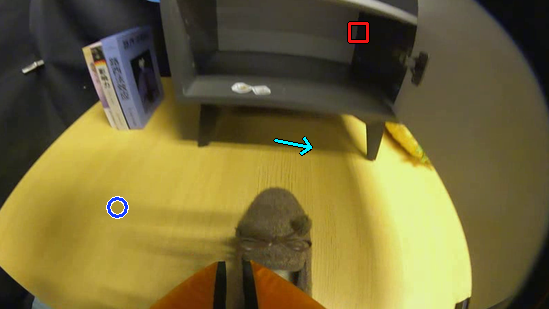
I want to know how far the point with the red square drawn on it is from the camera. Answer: 47.0 centimetres
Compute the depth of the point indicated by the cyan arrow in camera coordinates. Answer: 42.5 centimetres
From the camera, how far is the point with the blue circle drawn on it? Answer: 26.7 centimetres
